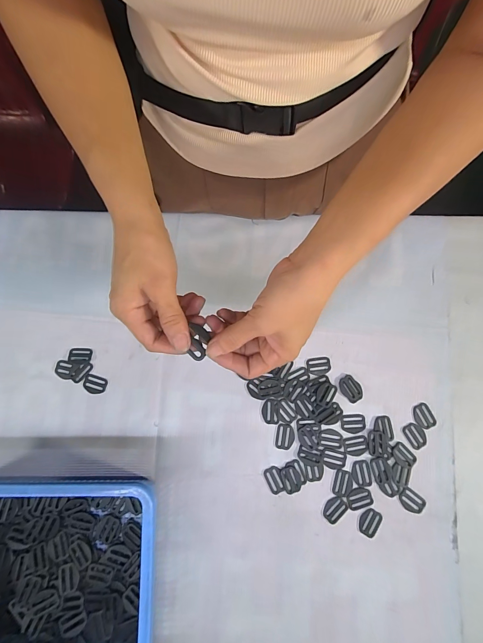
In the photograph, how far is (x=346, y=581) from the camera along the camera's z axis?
0.379 meters

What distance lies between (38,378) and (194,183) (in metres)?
0.338

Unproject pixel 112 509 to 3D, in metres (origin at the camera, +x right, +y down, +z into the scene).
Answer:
(-0.166, 0.242, 0.393)

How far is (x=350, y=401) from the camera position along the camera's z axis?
41.3 centimetres

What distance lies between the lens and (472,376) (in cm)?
41.9

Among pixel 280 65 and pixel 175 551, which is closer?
pixel 280 65

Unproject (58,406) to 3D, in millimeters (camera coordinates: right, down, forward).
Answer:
(-253, 117, 422)

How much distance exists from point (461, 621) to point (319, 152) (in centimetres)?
55.9

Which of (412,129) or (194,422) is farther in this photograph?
(194,422)

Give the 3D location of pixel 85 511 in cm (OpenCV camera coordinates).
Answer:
(-19.9, 24.3, 39.2)

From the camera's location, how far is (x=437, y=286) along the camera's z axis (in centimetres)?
43.7

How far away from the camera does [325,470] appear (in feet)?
1.315

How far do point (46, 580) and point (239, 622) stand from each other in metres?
0.240

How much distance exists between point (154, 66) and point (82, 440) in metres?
0.439

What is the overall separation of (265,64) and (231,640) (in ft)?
1.929

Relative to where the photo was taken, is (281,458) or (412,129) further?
(281,458)

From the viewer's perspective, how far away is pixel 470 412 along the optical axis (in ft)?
1.336

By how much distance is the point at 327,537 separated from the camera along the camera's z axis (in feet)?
1.268

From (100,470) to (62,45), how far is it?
0.443 metres

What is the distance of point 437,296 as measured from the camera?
17.14 inches

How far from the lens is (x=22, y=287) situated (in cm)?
45.7
